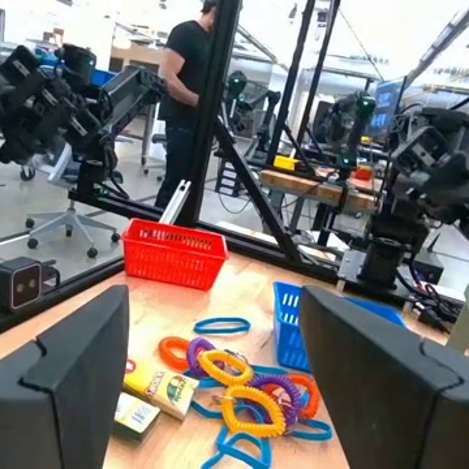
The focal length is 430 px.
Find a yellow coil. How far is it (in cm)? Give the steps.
Position in the image: (265, 430)
Edge pixels: (221, 405), (284, 418)
Span in pixels = √((284 − 221)² + (418 − 405)²) = 64 px
Physical span ≈ 5.2 cm
Depth = focal length × physical span / span in pixels = 430 × 5.2 / 64 = 34.9 cm
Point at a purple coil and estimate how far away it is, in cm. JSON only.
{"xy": [262, 379], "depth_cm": 38.4}
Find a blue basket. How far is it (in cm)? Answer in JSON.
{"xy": [291, 352], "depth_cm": 45.2}
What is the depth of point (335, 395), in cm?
8.6
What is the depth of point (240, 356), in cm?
44.5
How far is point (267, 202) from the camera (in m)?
0.770
